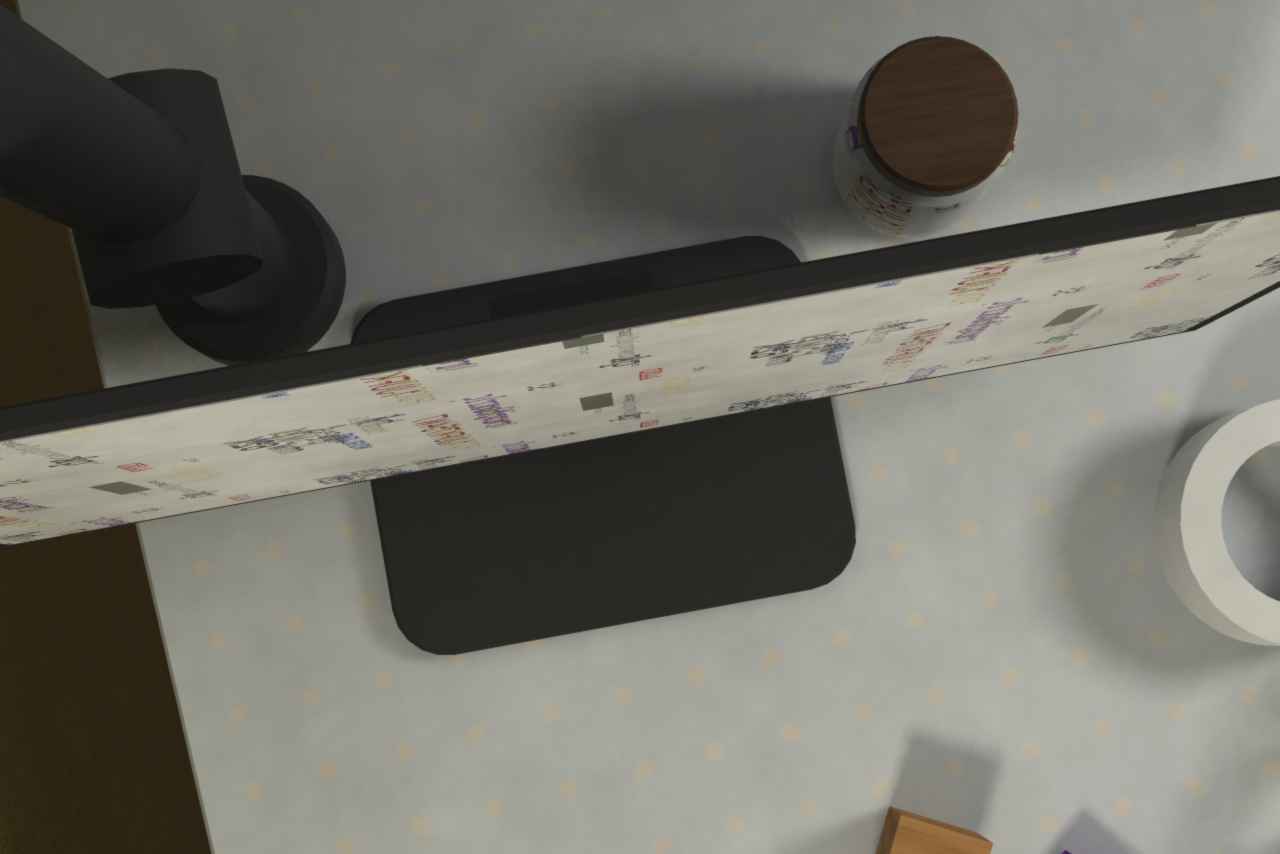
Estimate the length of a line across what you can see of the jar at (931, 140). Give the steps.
Actual span ≈ 7.4 cm
Endpoints: (849, 105), (1002, 170)
Span in the image = √((1002 − 849)² + (170 − 105)²) = 166 px
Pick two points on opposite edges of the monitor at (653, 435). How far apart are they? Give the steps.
Actual span ≈ 17.0 cm
Endpoints: (621, 258), (685, 612)
Span in the image = √((685 − 621)² + (612 − 258)²) = 360 px
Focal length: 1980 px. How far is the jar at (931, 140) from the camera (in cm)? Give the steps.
Distance from the camera = focal length × actual span ÷ span in the image = 1980 × 7.4 ÷ 166 = 88.3 cm
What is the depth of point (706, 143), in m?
0.954
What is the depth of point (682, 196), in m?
0.952
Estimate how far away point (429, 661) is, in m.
0.931
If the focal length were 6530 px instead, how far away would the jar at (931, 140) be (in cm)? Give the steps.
Distance from the camera = focal length × actual span ÷ span in the image = 6530 × 7.4 ÷ 166 = 291.1 cm
